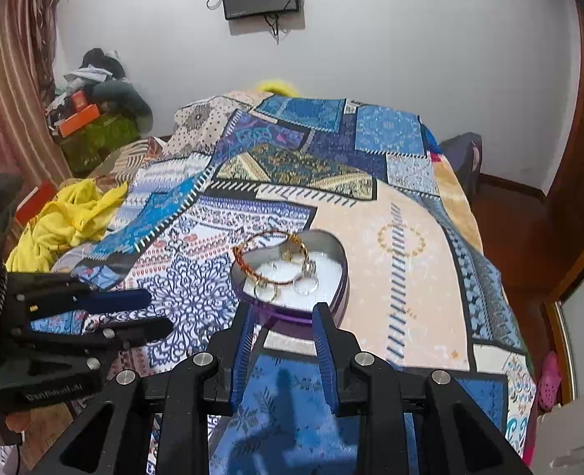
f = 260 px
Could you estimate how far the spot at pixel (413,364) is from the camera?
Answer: ~15.1 centimeters
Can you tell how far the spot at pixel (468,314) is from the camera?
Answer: ~17.8 centimeters
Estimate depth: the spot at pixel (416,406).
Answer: ~6.1 centimeters
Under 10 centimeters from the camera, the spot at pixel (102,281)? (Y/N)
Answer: N
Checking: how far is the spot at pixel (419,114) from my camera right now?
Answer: ~124.0 centimeters
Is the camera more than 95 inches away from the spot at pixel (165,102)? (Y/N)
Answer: N
